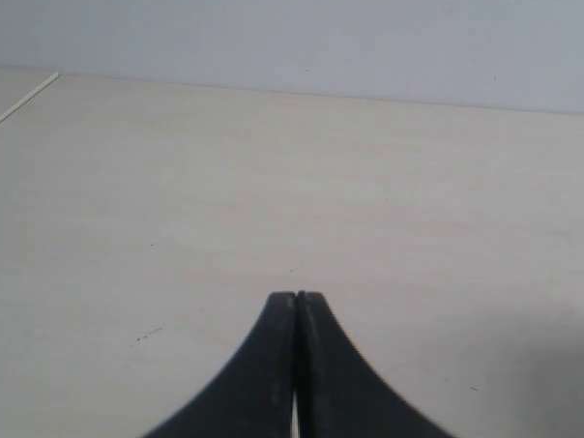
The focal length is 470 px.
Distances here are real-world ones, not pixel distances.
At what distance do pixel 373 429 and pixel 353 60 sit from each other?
2.029 ft

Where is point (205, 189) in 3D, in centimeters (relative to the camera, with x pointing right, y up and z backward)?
(-8.5, 2.9, -46.6)

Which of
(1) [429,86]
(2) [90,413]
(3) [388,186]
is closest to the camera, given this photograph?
(2) [90,413]

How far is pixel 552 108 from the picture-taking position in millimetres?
659

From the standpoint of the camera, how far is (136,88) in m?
0.653

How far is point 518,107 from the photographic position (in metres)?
0.661

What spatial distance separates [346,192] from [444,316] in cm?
16.6

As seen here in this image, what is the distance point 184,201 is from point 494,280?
27.9cm

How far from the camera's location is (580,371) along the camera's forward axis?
319 mm

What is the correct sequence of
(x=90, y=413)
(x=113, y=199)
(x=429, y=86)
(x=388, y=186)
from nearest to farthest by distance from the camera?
(x=90, y=413)
(x=113, y=199)
(x=388, y=186)
(x=429, y=86)

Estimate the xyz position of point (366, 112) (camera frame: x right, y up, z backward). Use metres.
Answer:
(0.100, 0.142, -0.628)

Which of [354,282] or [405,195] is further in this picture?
[405,195]

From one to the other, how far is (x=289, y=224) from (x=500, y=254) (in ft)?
0.601

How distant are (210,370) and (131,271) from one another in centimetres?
11.3

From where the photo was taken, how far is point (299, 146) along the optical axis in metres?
0.544

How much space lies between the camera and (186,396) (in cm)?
29.3

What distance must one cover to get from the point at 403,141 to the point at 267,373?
52.1cm

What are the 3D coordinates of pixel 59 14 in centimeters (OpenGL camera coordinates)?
(-30.0, 26.3, -61.2)

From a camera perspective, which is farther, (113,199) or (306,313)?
(113,199)

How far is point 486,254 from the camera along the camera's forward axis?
16.09 inches

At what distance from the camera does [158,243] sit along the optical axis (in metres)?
0.400

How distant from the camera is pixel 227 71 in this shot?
0.649m

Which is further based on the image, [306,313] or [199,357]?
[199,357]
